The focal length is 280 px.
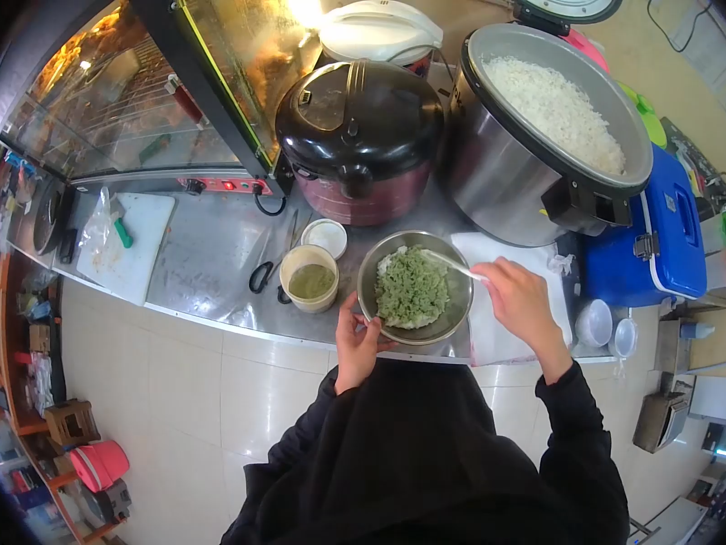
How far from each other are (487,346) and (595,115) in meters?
0.535

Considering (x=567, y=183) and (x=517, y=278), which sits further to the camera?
(x=517, y=278)

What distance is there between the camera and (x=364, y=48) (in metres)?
0.461

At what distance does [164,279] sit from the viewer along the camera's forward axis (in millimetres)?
545

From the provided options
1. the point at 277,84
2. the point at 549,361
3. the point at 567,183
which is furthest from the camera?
the point at 277,84

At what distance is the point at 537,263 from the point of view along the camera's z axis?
54.0 centimetres

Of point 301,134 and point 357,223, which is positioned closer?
point 301,134

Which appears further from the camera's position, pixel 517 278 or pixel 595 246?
pixel 595 246

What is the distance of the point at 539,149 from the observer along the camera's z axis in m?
0.261

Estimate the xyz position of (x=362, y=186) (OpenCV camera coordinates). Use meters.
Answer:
(-0.001, -0.126, 0.399)

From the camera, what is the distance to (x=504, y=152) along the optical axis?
383 mm

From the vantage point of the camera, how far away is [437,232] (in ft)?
1.890

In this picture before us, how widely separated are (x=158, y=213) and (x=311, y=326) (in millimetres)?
502

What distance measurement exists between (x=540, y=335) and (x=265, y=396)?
1.630m

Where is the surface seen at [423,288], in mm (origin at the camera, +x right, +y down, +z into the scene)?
(107, 29, 488)

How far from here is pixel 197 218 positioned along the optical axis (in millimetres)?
586

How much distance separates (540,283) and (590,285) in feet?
1.087

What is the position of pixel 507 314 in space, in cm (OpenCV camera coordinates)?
(18.5, 5.5, 32.6)

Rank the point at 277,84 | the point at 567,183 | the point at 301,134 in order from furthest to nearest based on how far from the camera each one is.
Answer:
the point at 277,84, the point at 301,134, the point at 567,183

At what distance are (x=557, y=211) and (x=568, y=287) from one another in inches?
13.76

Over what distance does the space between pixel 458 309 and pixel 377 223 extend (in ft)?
0.782

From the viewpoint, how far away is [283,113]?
1.231 ft

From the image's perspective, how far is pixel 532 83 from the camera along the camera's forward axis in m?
0.401
